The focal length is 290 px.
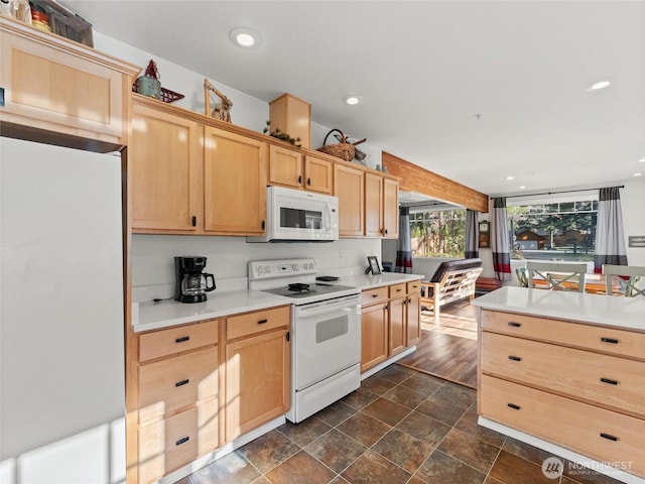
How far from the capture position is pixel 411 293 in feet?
11.0

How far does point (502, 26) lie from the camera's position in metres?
1.70

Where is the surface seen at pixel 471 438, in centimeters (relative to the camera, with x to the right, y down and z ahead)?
(101, 133, 198)

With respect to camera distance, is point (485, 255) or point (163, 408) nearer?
point (163, 408)

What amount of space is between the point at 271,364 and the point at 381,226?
7.02ft

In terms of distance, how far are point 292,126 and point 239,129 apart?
0.57 meters

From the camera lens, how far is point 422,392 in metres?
2.60

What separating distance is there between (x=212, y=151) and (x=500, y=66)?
83.4 inches

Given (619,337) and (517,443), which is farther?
(517,443)

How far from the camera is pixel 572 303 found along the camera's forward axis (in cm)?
198

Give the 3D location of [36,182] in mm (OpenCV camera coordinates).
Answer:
(-1067, -224, 1090)

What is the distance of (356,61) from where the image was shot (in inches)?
80.1

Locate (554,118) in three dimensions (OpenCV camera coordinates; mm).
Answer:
(2321, -1234, 2916)

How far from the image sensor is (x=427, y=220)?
8.55 metres

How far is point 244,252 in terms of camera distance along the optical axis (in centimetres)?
251

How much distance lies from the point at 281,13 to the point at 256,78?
73 centimetres

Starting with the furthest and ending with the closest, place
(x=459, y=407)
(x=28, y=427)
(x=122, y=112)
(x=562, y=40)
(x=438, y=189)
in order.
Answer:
(x=438, y=189) > (x=459, y=407) > (x=562, y=40) > (x=122, y=112) > (x=28, y=427)

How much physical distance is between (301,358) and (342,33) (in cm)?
215

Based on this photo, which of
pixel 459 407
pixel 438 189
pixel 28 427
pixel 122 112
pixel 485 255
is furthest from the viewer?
pixel 485 255

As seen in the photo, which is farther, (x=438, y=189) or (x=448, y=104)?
(x=438, y=189)

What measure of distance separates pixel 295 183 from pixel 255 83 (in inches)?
33.3

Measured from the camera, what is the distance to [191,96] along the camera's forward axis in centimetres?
221

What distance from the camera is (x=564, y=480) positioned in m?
1.63
